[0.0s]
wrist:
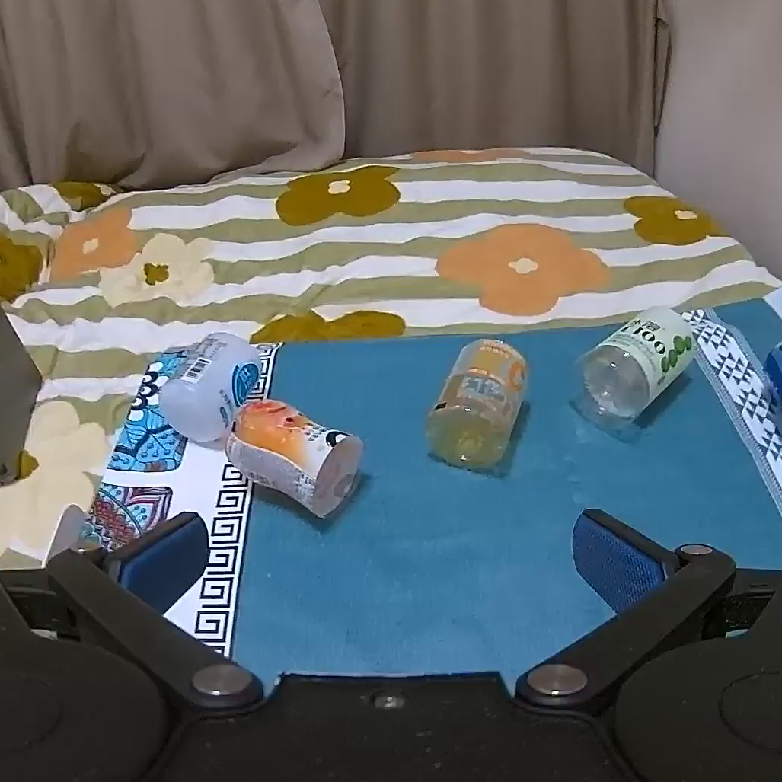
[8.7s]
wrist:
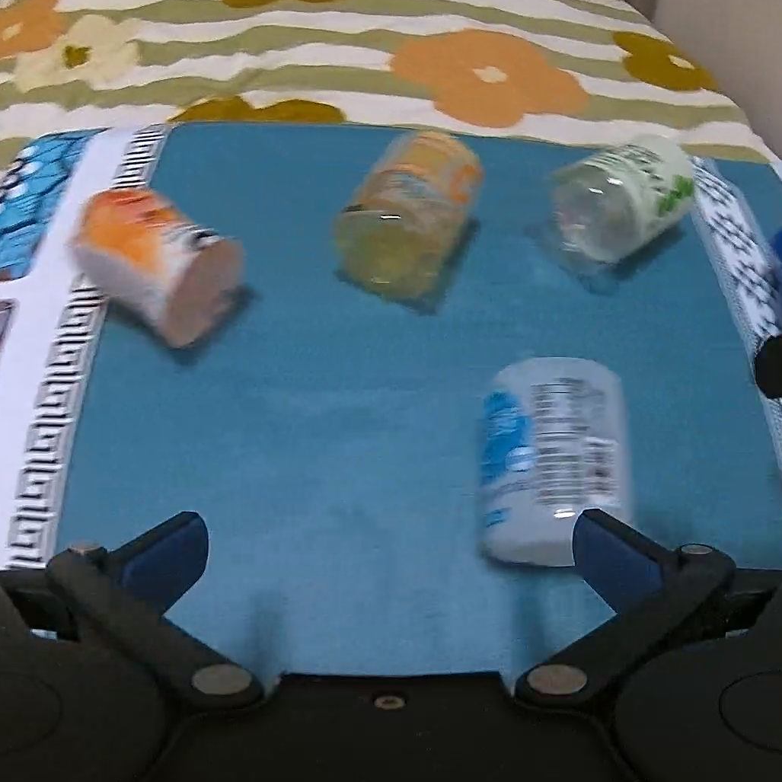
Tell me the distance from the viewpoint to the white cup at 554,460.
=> 20.5cm
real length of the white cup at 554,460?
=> 8.6cm
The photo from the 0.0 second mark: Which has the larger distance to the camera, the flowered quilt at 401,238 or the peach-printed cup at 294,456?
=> The flowered quilt
